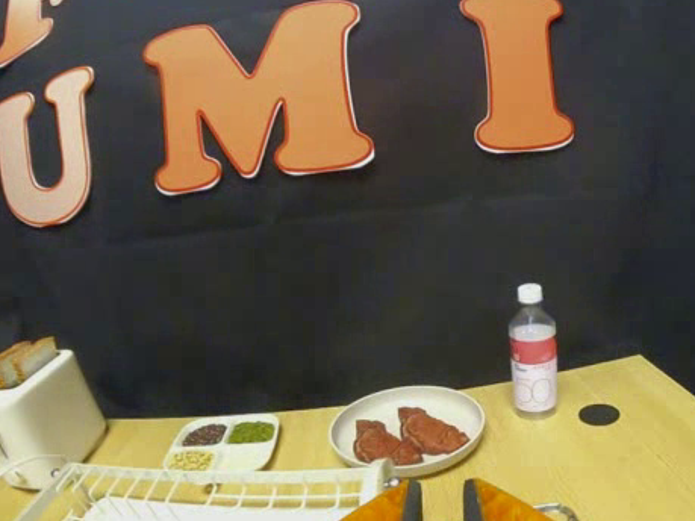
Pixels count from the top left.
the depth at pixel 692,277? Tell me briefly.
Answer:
It's roughly 26.7 inches from the lens.
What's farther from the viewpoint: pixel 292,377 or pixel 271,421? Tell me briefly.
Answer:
I think pixel 292,377.
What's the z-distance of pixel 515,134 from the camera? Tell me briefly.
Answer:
About 26.8 inches from the camera.
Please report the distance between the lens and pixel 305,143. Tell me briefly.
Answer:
I'd say 27.8 inches.
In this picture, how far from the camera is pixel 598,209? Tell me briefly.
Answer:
27.3 inches.
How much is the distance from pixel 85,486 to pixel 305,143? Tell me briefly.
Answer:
About 24.1 inches apart.
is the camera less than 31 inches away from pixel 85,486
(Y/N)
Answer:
Y
